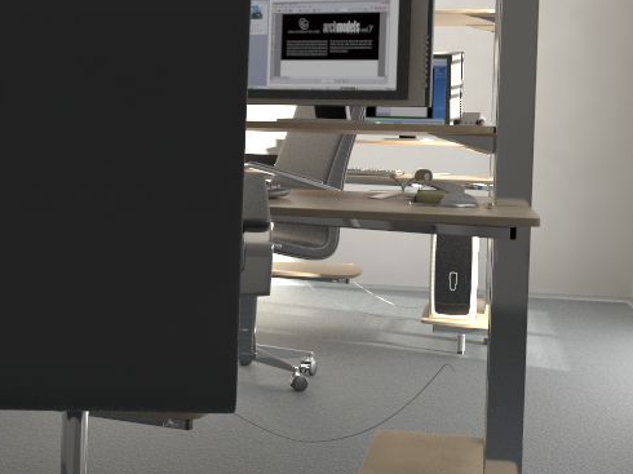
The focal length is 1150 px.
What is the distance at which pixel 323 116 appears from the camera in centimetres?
270

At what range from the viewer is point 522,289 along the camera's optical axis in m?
2.29

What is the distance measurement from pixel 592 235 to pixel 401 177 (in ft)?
8.08

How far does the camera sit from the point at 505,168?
2274mm

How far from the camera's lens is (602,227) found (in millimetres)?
6818

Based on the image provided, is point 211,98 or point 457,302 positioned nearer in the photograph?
point 211,98

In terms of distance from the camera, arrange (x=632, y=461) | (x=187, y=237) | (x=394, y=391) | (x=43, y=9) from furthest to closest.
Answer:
(x=394, y=391) > (x=632, y=461) > (x=187, y=237) > (x=43, y=9)

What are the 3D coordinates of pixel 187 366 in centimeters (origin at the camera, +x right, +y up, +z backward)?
(-18, -18, -156)

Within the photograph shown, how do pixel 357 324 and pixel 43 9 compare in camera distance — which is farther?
pixel 357 324

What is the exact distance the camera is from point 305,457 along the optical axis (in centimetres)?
313

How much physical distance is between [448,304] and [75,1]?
359cm

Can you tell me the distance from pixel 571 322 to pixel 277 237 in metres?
2.17

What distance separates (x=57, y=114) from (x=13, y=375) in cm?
36

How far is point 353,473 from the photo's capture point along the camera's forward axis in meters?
3.00

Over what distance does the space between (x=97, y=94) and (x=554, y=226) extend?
5.65 m

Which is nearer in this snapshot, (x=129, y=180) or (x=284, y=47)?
(x=129, y=180)

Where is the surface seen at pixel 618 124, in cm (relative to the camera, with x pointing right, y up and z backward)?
(177, 66, -676)

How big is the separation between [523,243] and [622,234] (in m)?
4.73

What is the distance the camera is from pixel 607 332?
560cm

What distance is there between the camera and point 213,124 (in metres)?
1.50

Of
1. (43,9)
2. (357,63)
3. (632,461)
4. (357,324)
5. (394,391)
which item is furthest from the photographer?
(357,324)

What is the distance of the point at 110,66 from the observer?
4.78 ft

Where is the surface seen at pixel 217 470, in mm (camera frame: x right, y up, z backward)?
(-255, -599, -2970)
